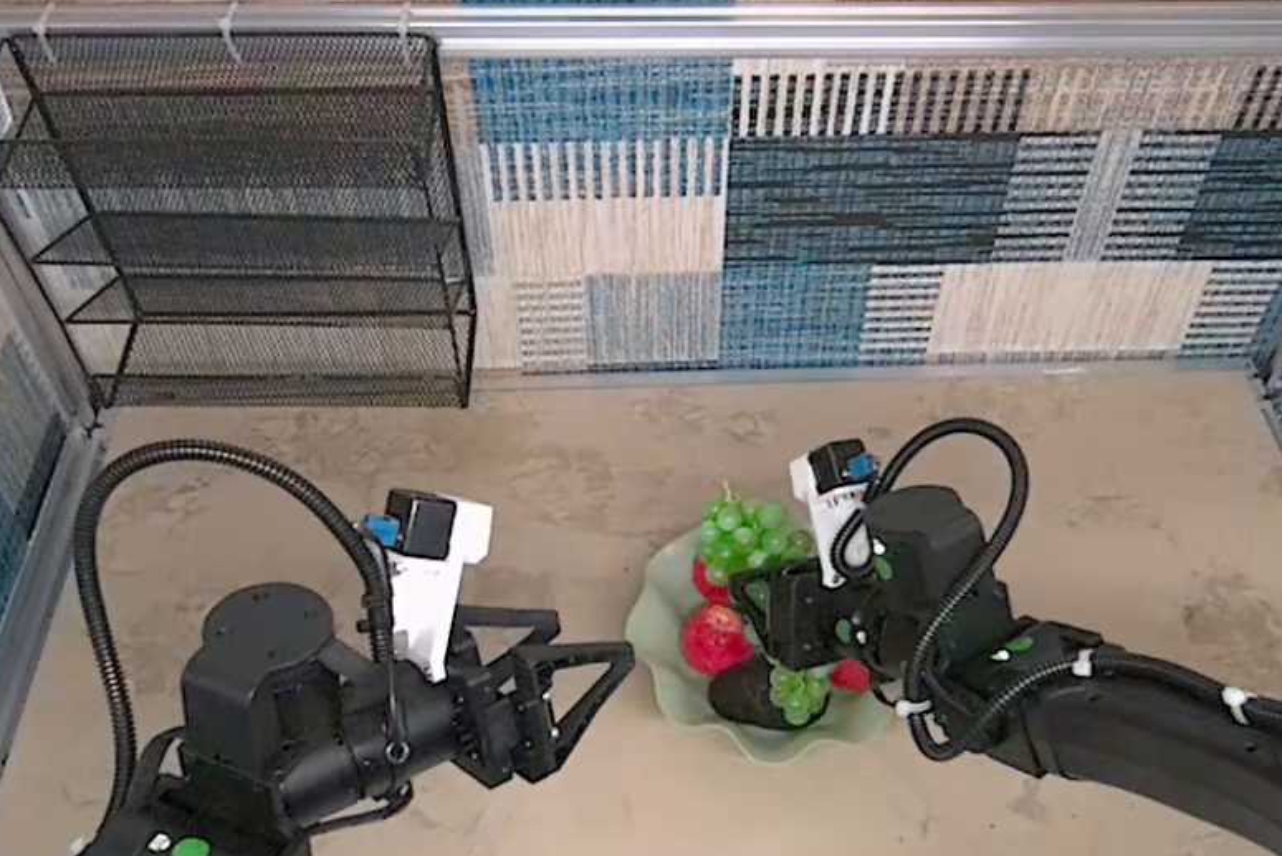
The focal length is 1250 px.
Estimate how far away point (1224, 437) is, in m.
1.189
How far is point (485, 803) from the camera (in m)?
0.948
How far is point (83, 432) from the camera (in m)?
1.258
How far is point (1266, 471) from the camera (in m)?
1.165
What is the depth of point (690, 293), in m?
1.202
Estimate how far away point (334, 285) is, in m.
1.192
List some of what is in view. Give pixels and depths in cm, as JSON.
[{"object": "black wire mesh shelf", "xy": [192, 217], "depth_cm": 112.5}]
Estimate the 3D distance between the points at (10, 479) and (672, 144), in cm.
67.3
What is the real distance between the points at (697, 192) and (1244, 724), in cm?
71.0
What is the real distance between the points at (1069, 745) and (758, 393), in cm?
66.3
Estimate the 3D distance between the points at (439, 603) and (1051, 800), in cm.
55.7
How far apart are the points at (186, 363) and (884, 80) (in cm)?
71.6
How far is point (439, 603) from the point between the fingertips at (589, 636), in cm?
11.1
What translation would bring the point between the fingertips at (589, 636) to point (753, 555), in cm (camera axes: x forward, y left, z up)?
18.3, -10.9, 3.8
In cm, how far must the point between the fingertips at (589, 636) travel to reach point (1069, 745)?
26.2
